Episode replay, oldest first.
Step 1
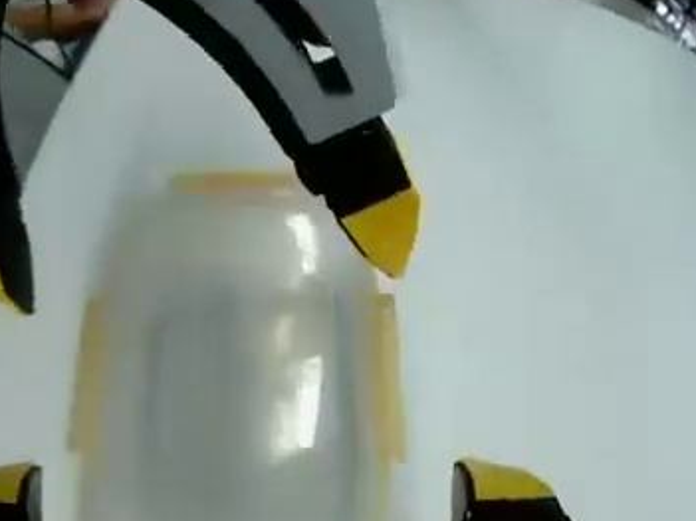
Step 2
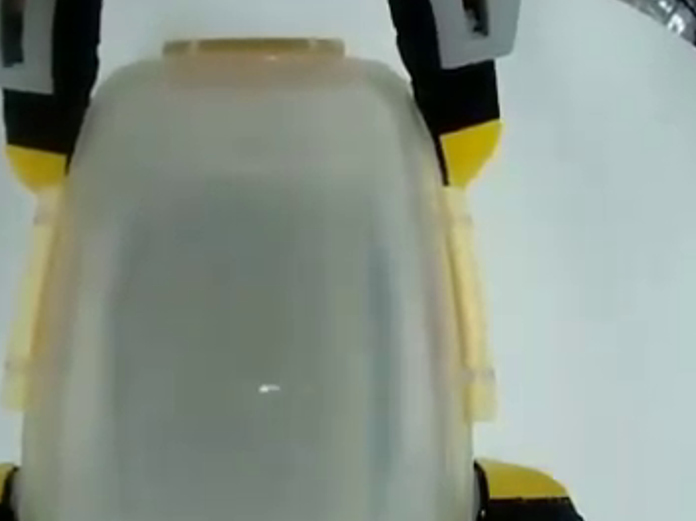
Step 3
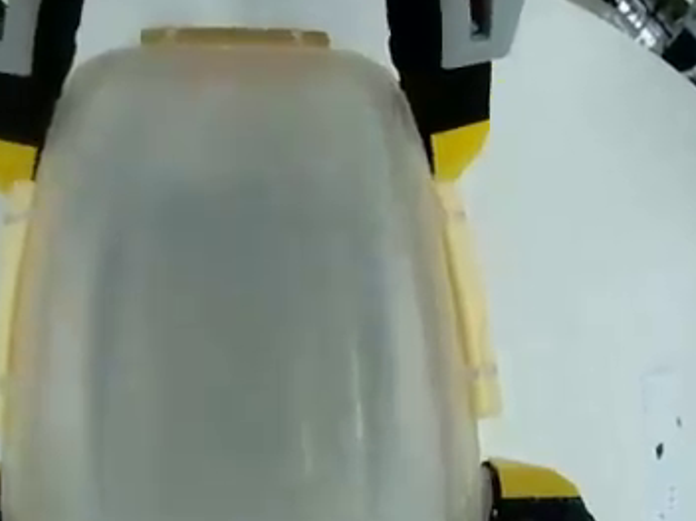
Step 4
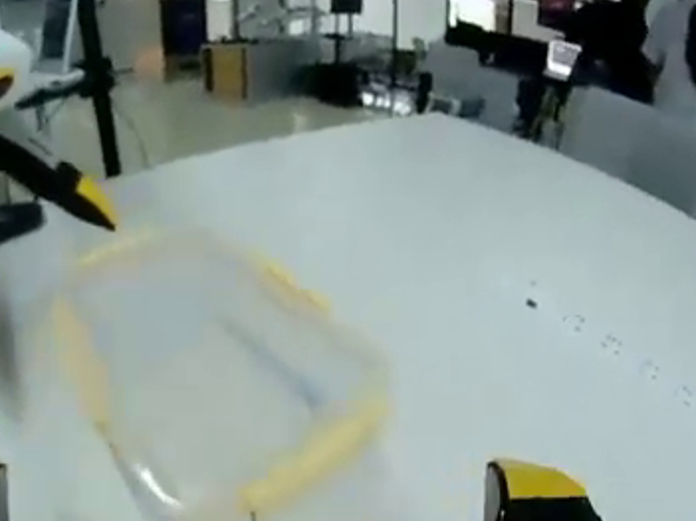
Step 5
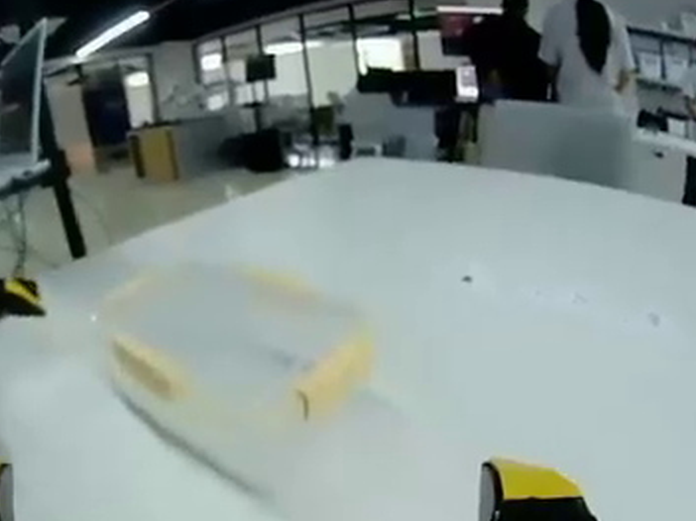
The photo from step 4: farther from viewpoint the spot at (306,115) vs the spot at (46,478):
spot at (306,115)
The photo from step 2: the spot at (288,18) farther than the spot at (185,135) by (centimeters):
11.0
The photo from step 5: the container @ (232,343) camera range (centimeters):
34.1
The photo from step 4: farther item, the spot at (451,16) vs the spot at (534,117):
spot at (451,16)
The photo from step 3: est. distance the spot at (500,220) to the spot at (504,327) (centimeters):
5.9
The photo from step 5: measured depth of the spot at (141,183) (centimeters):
437.6
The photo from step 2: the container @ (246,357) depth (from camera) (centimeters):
12.0
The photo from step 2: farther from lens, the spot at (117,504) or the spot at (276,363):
spot at (276,363)
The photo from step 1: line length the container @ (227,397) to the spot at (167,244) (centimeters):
10.1
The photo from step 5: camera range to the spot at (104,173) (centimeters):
460.5
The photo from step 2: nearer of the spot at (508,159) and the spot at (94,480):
spot at (94,480)
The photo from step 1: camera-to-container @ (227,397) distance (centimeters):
19.9
